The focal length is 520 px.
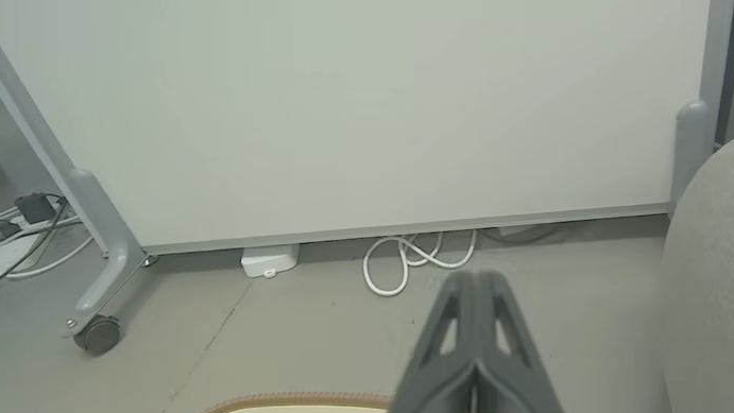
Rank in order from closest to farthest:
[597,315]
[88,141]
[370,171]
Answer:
[597,315]
[370,171]
[88,141]

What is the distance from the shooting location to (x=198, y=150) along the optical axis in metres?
0.88

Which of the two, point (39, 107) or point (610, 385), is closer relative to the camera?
point (610, 385)

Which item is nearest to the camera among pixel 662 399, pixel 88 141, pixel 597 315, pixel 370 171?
pixel 662 399

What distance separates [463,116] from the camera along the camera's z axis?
73.4 cm

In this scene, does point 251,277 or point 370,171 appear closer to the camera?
point 370,171

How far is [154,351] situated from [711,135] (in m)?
0.90

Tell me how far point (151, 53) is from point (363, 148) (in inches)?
12.18

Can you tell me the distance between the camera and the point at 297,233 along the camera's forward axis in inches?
36.36

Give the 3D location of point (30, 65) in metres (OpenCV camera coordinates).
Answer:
(-0.472, -0.198, 0.858)

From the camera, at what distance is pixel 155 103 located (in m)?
0.84

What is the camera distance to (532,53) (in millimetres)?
665

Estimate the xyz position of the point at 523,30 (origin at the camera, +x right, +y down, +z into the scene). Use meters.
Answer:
(0.195, -0.224, 0.652)

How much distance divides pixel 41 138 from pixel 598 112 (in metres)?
0.85

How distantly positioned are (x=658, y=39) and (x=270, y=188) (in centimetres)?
60.8

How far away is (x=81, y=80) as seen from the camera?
852 millimetres

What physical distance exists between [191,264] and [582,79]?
2.594ft

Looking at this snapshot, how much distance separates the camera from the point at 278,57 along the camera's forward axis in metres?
0.76

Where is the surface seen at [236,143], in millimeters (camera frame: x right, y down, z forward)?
(-192, -92, 852)

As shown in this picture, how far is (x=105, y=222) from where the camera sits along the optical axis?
3.240ft

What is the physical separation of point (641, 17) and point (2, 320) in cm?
120.3

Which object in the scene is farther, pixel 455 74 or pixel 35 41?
pixel 35 41

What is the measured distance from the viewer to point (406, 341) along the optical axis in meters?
0.75
